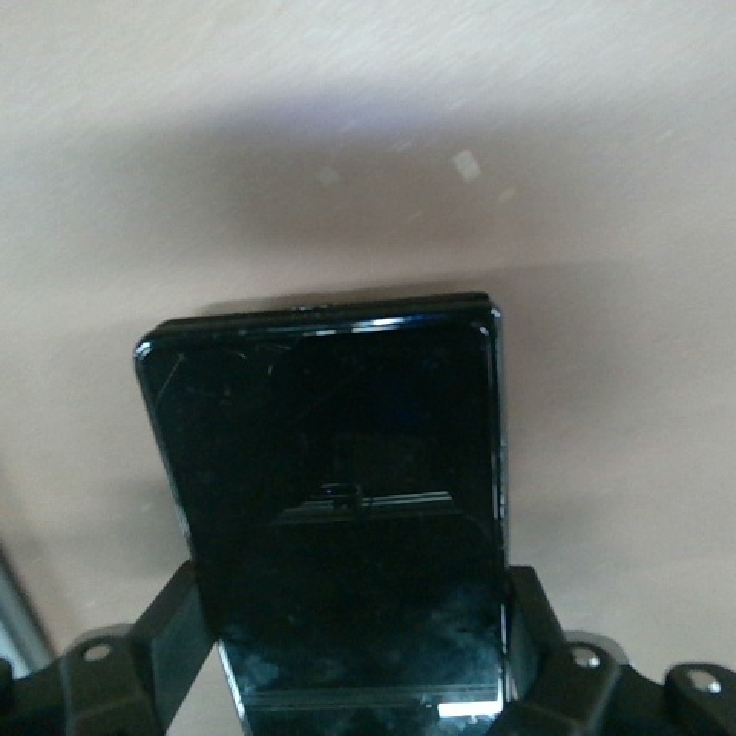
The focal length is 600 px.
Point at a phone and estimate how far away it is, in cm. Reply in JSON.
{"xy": [330, 436], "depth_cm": 11.7}
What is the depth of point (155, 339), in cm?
11.1
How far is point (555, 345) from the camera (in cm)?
13.9
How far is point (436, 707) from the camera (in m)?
0.141
